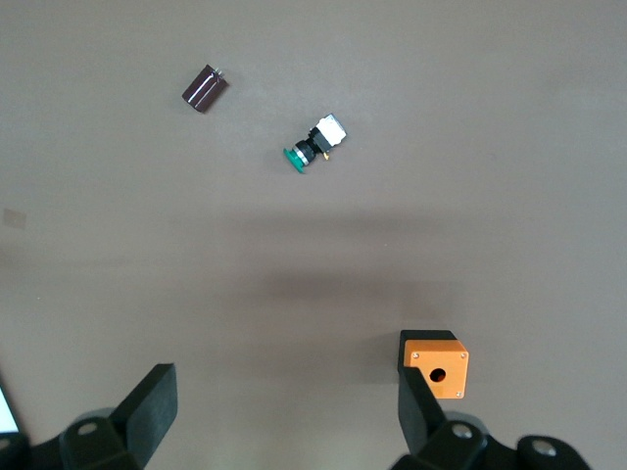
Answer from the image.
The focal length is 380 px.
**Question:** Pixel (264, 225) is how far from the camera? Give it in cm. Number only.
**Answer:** 52

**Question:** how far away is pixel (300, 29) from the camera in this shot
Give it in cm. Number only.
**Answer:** 47

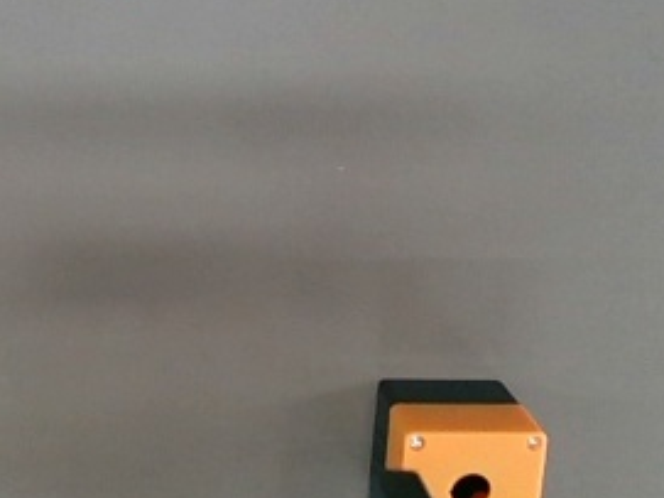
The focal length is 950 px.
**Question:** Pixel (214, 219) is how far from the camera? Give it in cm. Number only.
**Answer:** 54

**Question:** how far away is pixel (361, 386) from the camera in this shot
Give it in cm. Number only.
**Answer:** 59

